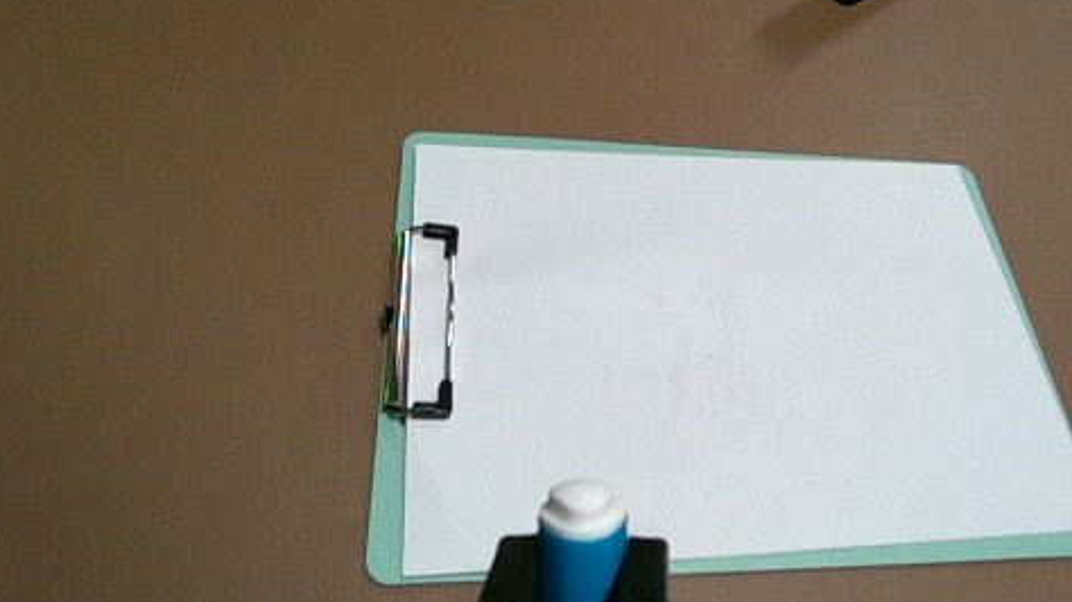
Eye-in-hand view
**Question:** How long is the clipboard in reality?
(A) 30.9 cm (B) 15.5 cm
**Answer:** A

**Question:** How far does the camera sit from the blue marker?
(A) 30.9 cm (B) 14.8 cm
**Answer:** B

